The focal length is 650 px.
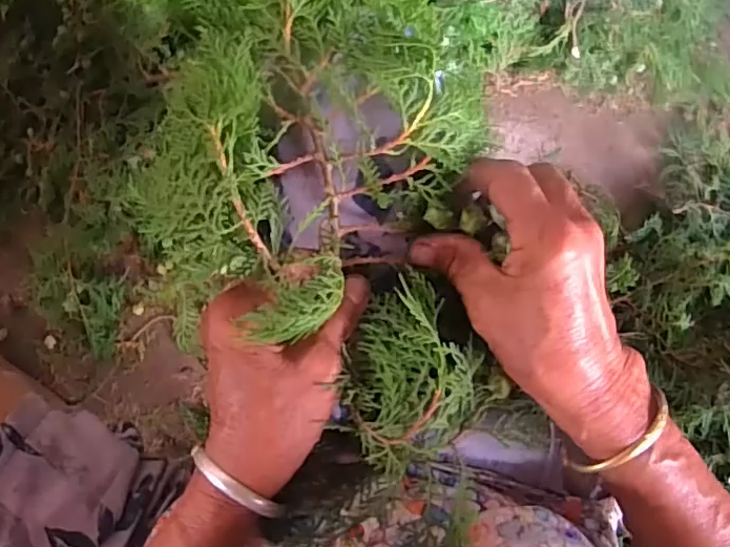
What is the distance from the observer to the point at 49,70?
0.695m

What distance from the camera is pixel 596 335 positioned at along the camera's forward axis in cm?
28.5

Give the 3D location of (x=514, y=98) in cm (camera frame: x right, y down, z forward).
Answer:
(19.4, -22.0, 78.9)

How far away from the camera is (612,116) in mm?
812

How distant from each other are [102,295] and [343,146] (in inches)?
19.80

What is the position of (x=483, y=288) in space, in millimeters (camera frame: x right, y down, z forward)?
(56, 7, 301)

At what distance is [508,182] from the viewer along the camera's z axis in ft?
0.944

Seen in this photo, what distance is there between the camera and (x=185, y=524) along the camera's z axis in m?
0.280

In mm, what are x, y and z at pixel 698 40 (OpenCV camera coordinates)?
(494, -332, 808)

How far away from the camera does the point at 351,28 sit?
0.982ft

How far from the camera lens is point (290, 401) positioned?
0.286 meters

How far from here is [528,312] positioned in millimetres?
281

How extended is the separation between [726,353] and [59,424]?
0.684 meters

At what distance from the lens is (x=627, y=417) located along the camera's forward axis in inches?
11.32

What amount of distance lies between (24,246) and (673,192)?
0.837 metres
